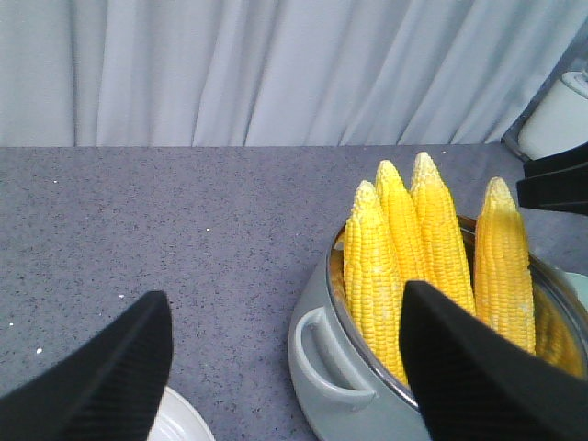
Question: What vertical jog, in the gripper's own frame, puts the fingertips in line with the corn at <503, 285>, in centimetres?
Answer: The up/down move of the end effector in its own frame that lines it up with the corn at <503, 285> is 15 cm down.

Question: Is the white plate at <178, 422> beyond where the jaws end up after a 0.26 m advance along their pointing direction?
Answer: No

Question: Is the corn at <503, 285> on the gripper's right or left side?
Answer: Right, that's it.

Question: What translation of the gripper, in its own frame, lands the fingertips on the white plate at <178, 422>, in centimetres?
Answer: It's 8 cm to the left, 22 cm down and 17 cm forward in the gripper's frame.

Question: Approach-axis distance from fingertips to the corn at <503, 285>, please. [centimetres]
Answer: 25 cm forward.

